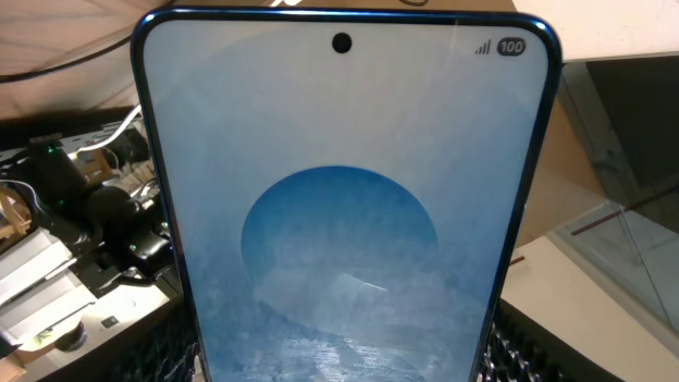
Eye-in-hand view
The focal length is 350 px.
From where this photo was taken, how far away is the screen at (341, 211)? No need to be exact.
Approximately 3 in
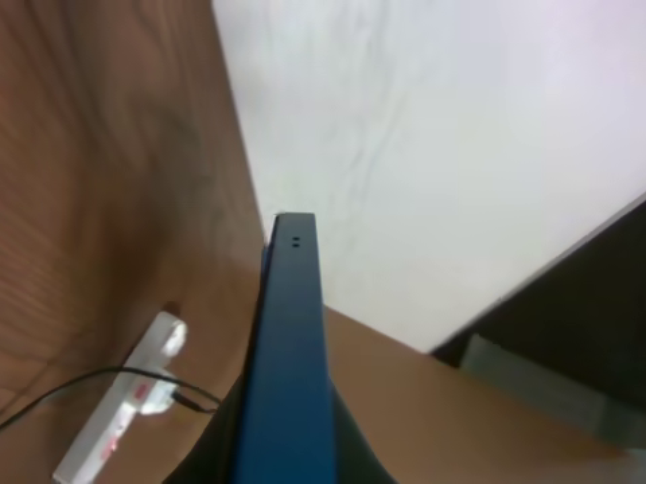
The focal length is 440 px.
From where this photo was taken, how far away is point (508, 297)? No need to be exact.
Approximately 22 in
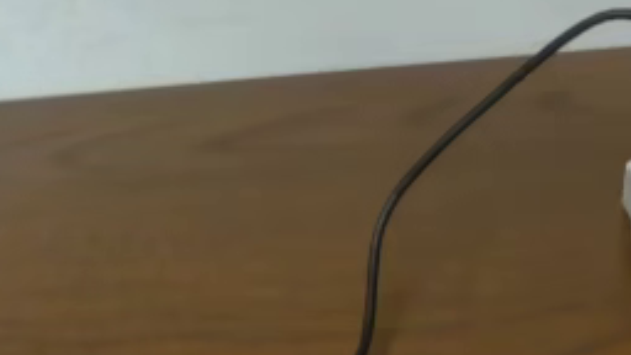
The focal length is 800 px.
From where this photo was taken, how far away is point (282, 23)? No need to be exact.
Approximately 24 in
